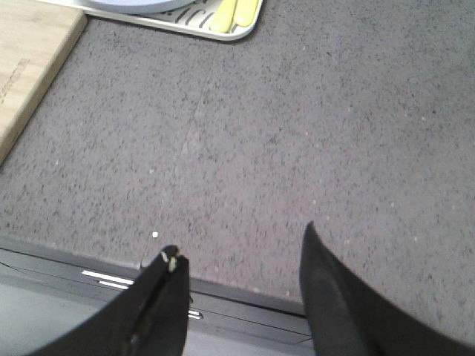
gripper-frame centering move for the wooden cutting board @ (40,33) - left 22 cm, up 7 cm
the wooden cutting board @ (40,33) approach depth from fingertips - 33 cm
